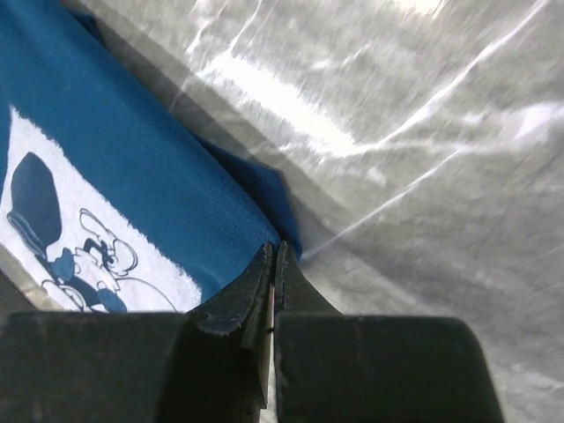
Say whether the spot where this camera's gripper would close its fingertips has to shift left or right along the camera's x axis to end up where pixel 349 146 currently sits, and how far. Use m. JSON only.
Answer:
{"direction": "right", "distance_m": 0.031}

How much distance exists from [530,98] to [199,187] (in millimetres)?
139

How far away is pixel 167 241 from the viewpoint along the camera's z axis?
19.8 cm

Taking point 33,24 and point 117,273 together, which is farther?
point 117,273

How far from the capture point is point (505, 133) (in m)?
0.12

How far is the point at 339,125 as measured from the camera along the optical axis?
0.14m

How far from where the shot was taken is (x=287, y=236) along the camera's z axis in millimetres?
173

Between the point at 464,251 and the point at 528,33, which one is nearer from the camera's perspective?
the point at 528,33

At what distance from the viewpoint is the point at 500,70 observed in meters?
0.11

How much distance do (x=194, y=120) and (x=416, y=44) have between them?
0.374ft

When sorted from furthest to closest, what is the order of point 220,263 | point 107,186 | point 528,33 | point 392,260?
point 107,186
point 220,263
point 392,260
point 528,33

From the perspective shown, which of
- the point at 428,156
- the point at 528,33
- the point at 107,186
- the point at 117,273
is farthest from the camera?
the point at 117,273

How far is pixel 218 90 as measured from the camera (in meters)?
0.17

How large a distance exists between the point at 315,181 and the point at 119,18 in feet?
0.45

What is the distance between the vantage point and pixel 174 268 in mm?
204

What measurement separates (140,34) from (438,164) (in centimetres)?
16.1

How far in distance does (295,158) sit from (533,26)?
95 mm

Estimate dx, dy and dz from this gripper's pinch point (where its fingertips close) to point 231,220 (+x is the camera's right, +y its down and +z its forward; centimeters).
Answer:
(-2.3, -1.3, 2.1)

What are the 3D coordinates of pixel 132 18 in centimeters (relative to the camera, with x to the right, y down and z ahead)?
(-8.1, -9.9, 17.8)

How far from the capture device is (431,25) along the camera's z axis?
114 millimetres

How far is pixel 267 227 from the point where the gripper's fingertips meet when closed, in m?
0.02

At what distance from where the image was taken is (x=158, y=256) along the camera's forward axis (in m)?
0.21

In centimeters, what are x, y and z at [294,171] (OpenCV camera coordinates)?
(0.3, -1.8, 16.2)

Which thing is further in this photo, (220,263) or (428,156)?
(220,263)

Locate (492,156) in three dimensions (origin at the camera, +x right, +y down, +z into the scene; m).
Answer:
(0.071, -0.019, 0.120)

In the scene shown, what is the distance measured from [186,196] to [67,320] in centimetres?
14.9

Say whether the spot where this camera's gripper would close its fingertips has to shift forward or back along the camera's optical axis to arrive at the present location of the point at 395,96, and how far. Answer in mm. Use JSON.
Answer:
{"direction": "back", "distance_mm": 21}
